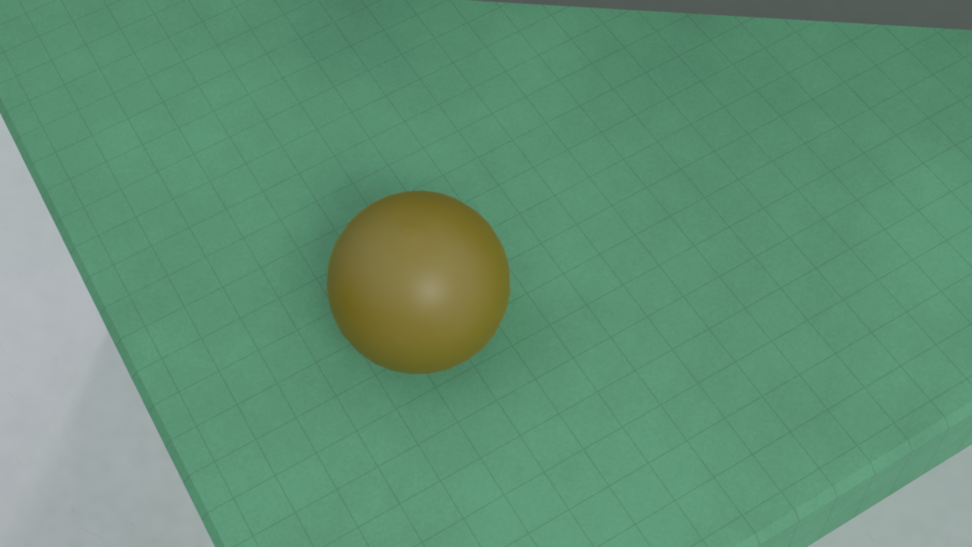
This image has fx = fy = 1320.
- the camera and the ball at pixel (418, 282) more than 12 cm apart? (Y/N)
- Y
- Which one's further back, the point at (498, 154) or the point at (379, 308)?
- the point at (498, 154)
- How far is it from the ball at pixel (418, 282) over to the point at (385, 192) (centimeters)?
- 6.2 cm
